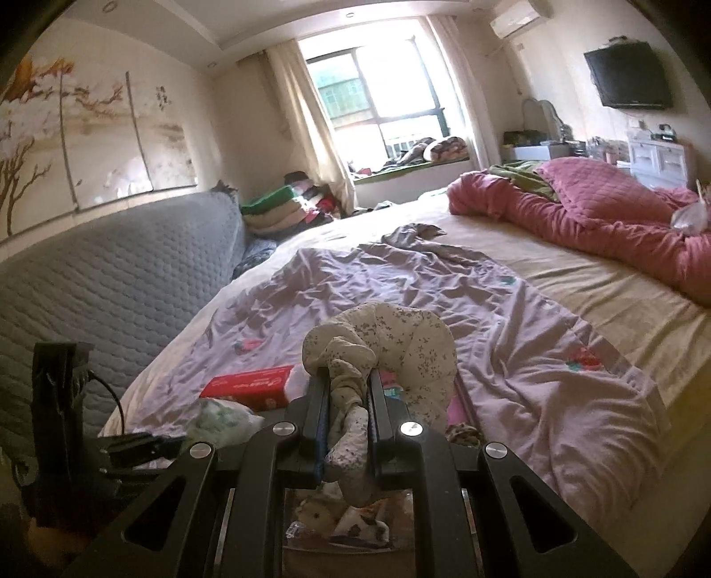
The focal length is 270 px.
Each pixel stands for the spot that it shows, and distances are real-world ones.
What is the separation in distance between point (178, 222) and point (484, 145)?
2.921 meters

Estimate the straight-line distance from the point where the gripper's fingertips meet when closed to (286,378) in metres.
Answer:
0.265

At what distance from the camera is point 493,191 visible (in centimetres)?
88.5

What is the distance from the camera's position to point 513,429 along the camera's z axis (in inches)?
9.97

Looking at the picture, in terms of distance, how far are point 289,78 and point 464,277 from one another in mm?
2843

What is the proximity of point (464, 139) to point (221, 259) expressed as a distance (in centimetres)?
281.2

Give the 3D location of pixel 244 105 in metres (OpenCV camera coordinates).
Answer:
(-1.160, -2.166, 2.254)

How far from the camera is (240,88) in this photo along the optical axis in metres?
2.155

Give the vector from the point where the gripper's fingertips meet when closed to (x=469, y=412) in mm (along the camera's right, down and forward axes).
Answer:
(148, 99, 173)

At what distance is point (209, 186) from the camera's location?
1.850 m

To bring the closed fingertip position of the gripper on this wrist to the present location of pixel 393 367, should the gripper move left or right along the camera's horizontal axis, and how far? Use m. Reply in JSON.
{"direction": "right", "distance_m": 0.019}

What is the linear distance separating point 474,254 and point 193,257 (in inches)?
47.45

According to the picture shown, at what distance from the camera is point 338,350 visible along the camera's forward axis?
4.59 inches

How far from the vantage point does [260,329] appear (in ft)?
2.344

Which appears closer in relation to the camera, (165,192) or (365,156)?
(165,192)

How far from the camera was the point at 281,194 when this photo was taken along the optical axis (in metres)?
1.873

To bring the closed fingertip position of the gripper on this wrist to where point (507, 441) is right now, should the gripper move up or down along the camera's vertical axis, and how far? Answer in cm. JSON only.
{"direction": "down", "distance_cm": 11.7}

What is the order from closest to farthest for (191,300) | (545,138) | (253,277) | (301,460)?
(301,460)
(191,300)
(253,277)
(545,138)

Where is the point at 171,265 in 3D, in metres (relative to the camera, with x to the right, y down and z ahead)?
(-0.776, -0.167, 1.001)

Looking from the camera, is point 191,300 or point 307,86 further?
point 307,86

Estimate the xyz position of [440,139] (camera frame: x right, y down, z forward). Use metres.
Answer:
(1.018, -1.855, 2.583)

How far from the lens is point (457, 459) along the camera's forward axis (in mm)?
65

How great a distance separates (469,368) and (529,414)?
4.88 inches

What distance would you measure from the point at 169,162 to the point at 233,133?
1.417m

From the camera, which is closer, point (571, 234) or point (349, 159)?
point (571, 234)

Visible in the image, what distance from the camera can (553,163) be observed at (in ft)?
2.605

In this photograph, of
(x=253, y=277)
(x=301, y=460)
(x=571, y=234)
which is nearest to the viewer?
(x=301, y=460)
